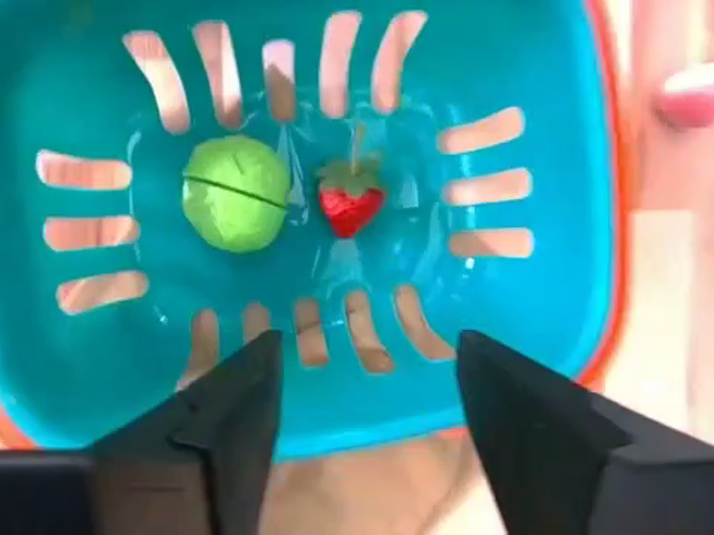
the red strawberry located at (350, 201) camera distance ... 24.2 centimetres
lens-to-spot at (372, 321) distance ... 25.8 centimetres
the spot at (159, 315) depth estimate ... 23.5 centimetres
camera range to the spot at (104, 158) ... 21.5 centimetres
